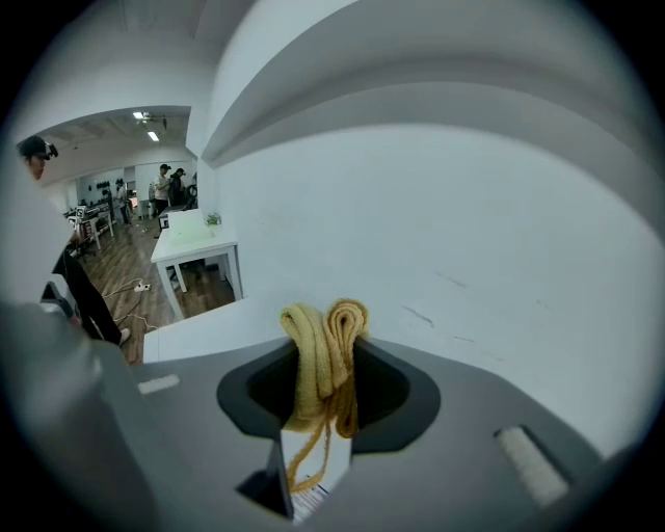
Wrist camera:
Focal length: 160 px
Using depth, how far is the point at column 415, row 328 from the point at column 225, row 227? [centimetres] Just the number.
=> 161.7
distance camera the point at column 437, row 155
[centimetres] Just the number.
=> 20.2
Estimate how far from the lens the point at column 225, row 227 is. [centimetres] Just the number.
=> 129.7
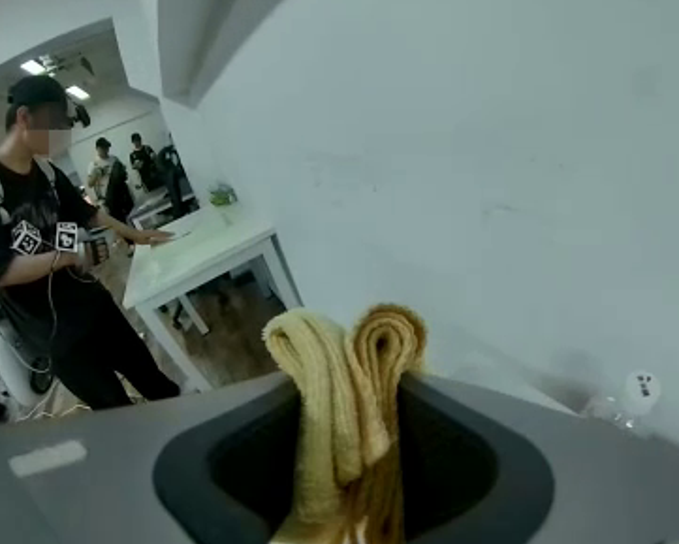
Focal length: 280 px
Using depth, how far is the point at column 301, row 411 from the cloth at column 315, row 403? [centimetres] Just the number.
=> 0.6
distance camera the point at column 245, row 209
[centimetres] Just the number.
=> 138.5
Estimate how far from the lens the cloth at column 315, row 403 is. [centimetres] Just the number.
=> 9.6
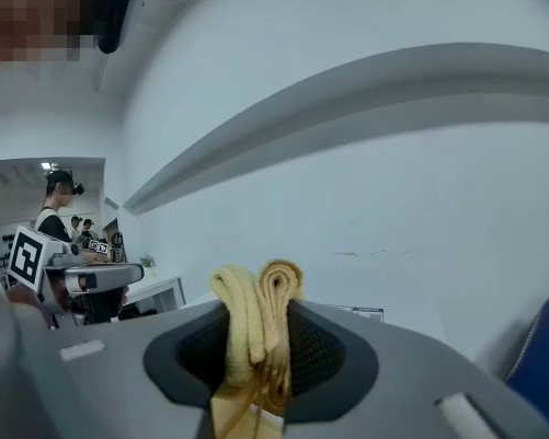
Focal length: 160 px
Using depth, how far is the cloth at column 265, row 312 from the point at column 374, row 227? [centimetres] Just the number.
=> 48.3
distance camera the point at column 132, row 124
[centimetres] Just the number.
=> 118.3
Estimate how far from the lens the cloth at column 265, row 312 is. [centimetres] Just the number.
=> 9.2
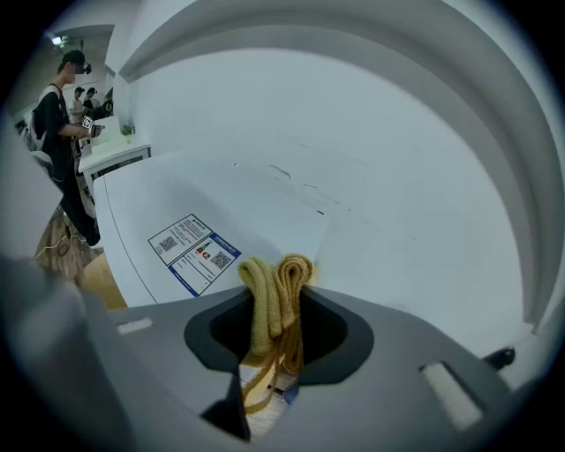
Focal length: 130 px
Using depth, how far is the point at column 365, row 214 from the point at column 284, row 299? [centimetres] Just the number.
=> 35.3
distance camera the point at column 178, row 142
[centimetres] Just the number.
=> 54.8
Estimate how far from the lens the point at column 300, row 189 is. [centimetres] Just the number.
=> 39.5
